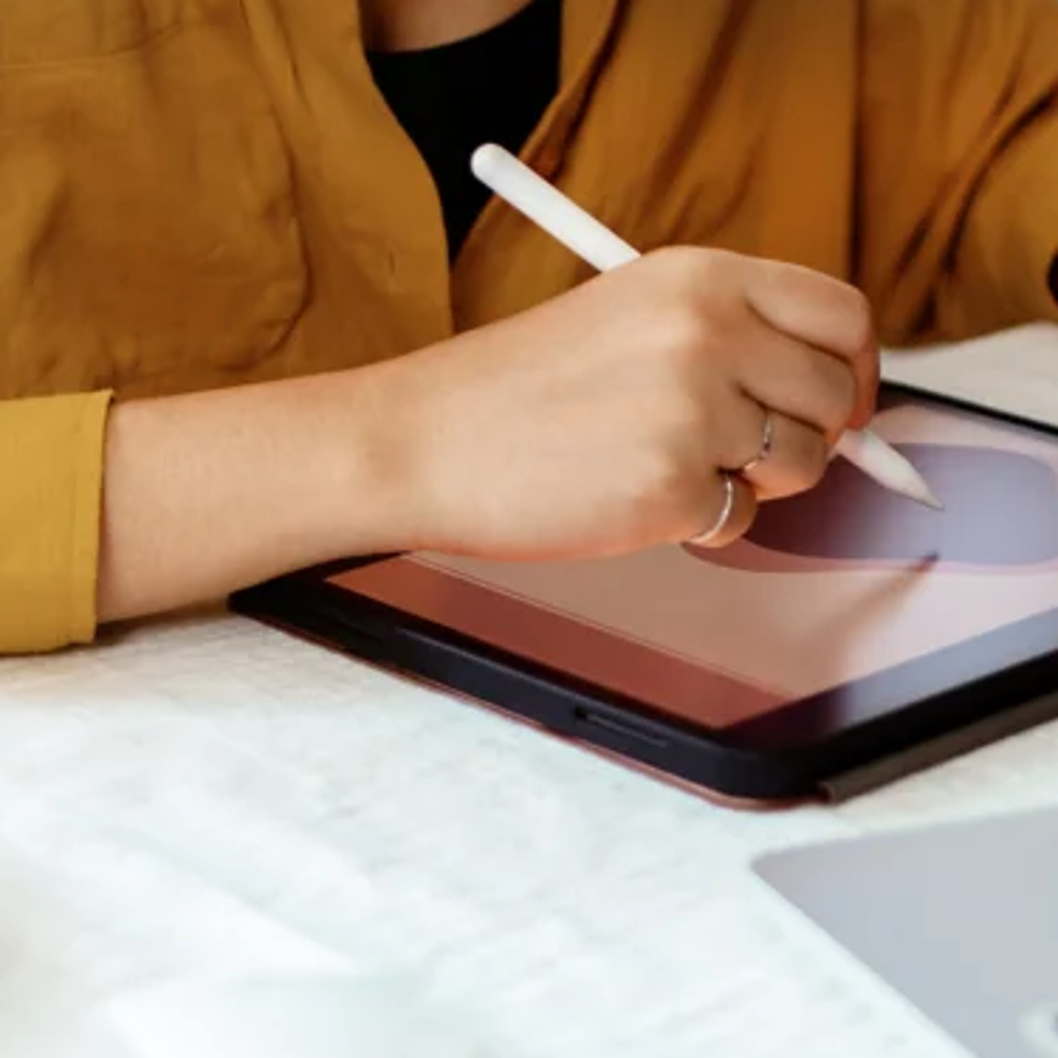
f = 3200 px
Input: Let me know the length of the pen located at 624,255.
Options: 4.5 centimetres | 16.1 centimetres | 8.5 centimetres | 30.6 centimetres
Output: 16.1 centimetres
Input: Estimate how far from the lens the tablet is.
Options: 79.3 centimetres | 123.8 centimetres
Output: 79.3 centimetres
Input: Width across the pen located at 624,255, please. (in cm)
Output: 0.8 centimetres
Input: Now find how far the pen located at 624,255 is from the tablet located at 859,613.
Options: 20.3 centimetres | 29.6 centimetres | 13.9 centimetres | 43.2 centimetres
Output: 13.9 centimetres
